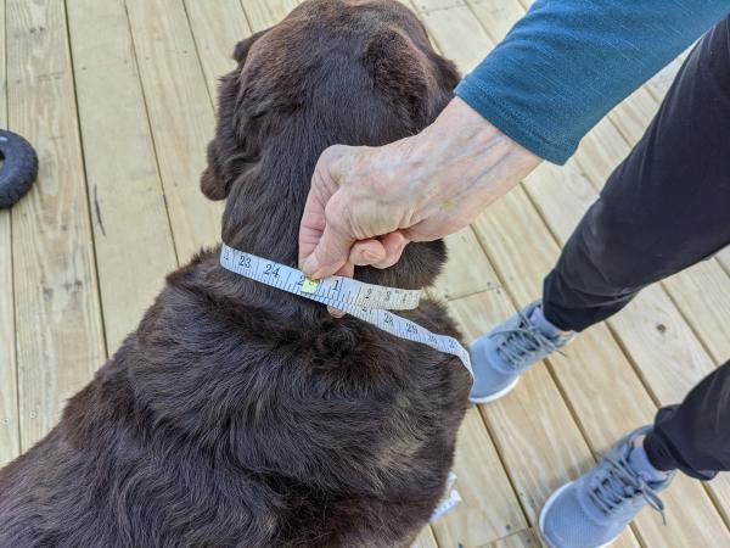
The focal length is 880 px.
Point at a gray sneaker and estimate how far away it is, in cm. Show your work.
Pixel: (512, 352)
Endpoints: (470, 396), (545, 319)
Size in the image = sqrt((545 - 470)^2 + (396 - 319)^2) = 107 px
Real size: about 17.0 cm
Depth = focal length * real size / size in the image = 880 * 17.0 / 107 = 139.8 cm
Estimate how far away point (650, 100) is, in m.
1.793
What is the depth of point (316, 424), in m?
0.918
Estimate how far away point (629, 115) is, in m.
1.771
